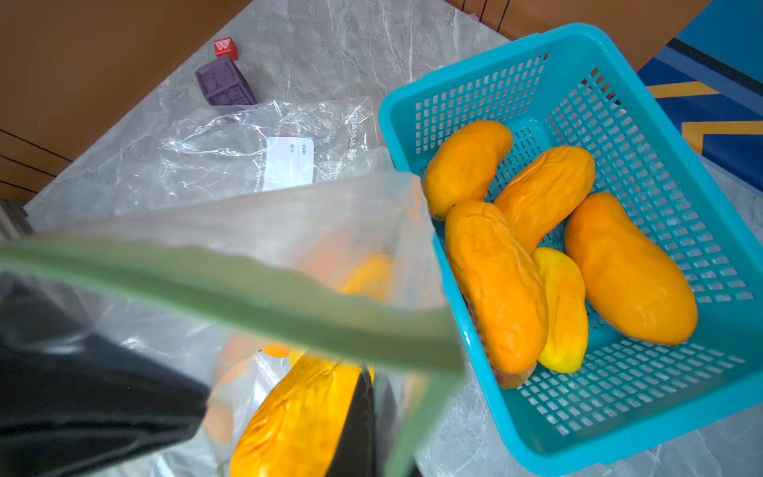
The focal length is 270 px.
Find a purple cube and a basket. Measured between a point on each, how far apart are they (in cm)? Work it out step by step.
Purple cube: pixel (223, 85), depth ≈ 38.1 cm
Basket: pixel (557, 83), depth ≈ 33.2 cm
Offset across the image ≈ 44.3 cm
Depth offset = 38.1 - 33.2 = 4.9 cm
Total distance = √(offset across the image² + depth offset²) = √(44.3² + 4.9²) = 44.6 cm
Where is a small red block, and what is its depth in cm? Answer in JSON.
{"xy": [223, 45], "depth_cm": 44.1}
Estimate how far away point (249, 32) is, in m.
0.47
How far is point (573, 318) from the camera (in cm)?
27.4
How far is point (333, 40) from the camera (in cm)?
44.9
